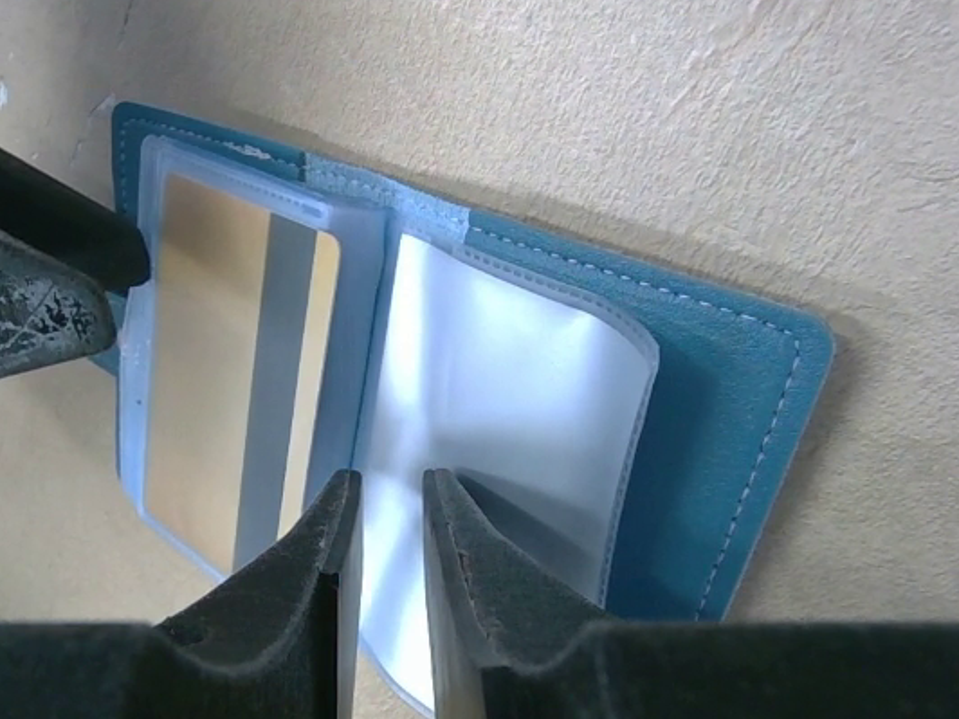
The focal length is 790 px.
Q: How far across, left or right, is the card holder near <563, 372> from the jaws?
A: 2.8 centimeters to the right
